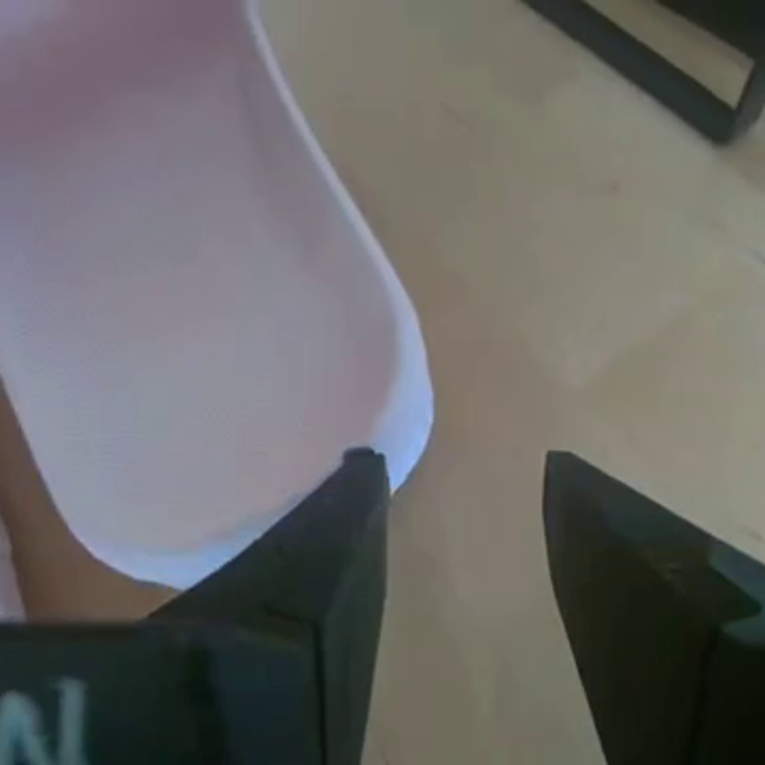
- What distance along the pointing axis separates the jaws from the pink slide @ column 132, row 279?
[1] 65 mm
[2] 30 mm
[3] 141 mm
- [1] 65 mm
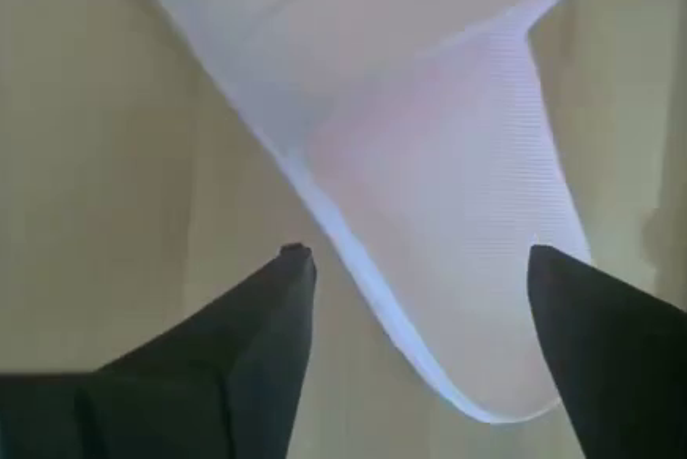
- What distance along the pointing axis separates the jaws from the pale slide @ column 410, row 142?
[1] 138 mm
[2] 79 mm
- [2] 79 mm
